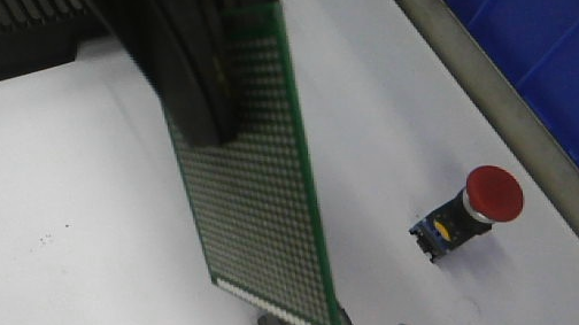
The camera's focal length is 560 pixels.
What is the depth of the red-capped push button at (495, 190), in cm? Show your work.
Real span ≈ 3.5 cm
Opposite edges: (495, 167), (495, 221)
Span in pixels = 221 - 167 = 54 px
Depth = focal length × real span / span in pixels = 560 × 3.5 / 54 = 36.3 cm
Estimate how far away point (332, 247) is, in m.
0.392
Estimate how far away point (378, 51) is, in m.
0.481
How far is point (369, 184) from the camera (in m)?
0.421
